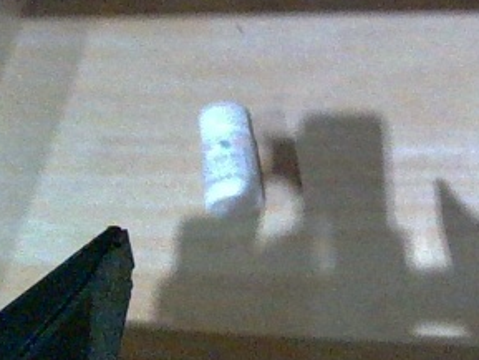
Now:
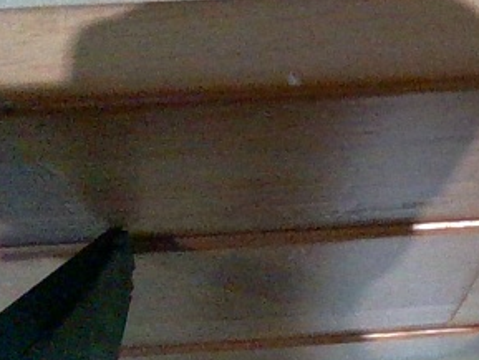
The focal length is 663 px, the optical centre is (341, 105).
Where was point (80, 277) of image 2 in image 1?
on the gripper
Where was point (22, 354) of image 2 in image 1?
on the gripper
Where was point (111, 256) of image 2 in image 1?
on the gripper
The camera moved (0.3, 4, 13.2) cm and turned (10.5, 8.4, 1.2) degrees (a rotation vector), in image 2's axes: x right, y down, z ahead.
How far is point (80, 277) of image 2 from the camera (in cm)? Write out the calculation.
In image 1: it moves with the camera, so can't triangulate
Depth ≈ 8.4 cm
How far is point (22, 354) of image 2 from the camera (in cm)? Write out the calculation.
In image 1: it moves with the camera, so can't triangulate
Depth ≈ 7.3 cm
